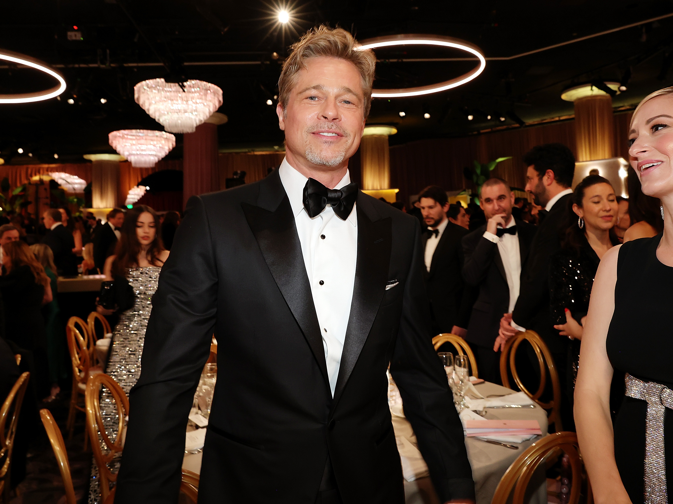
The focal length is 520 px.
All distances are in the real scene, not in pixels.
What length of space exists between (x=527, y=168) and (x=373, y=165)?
410 inches

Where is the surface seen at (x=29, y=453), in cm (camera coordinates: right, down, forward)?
(-260, 171, 434)

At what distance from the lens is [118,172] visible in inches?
644

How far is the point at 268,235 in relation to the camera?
1256mm

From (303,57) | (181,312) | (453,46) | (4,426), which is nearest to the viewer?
(181,312)

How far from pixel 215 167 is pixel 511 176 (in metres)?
7.82

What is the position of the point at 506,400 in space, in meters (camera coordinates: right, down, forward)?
(0.80, 0.70, 2.44)

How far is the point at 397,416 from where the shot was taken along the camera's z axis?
7.35 ft

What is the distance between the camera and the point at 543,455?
157cm

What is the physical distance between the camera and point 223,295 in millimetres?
1216

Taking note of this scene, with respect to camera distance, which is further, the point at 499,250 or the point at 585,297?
the point at 499,250

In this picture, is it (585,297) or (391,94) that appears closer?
(585,297)

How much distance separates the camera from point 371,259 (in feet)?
4.39

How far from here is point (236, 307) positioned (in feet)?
3.98

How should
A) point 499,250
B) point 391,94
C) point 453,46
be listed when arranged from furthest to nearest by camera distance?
point 391,94
point 453,46
point 499,250

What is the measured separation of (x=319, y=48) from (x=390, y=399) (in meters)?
1.59

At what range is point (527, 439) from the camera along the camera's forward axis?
6.51ft

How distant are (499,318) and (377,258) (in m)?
2.60

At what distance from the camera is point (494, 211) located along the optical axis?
3.81m

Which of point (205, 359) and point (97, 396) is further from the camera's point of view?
point (97, 396)

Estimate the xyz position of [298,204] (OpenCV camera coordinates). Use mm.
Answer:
(-102, -128, 1376)

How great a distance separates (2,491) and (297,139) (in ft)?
9.15

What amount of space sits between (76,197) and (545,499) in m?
16.1
